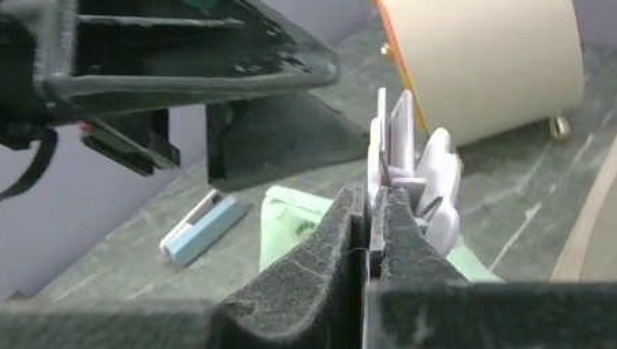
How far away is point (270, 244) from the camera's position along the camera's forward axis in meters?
0.453

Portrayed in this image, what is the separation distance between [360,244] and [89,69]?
0.119m

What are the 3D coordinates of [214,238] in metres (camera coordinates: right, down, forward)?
(-0.112, 0.077, 0.761)

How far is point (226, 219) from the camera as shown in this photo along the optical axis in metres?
0.766

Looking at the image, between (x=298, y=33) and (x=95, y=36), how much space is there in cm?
6.3

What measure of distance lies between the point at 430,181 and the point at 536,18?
1.361 ft

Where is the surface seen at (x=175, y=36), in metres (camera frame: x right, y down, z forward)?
(-0.042, -0.045, 0.198)

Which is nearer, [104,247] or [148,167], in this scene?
[148,167]

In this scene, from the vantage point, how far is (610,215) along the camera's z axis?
1.458 ft

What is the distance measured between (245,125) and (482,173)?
1.430 ft

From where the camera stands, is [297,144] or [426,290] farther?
[297,144]

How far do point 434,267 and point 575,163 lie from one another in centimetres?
58.0

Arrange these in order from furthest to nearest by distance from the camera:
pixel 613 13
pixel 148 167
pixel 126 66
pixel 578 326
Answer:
pixel 613 13 → pixel 148 167 → pixel 126 66 → pixel 578 326

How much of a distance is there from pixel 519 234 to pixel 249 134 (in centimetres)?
38.4

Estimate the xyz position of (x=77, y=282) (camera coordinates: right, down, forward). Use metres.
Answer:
(-0.292, 0.136, 0.825)

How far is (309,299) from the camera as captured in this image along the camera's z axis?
82 millimetres

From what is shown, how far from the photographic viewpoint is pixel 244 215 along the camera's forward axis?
0.779m

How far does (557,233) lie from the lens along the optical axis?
21.81 inches

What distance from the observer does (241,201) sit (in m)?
0.773

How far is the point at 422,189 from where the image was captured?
0.161 meters

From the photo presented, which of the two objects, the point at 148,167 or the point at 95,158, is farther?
the point at 95,158

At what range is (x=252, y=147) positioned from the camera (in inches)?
11.05

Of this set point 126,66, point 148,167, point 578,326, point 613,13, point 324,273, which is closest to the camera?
point 578,326
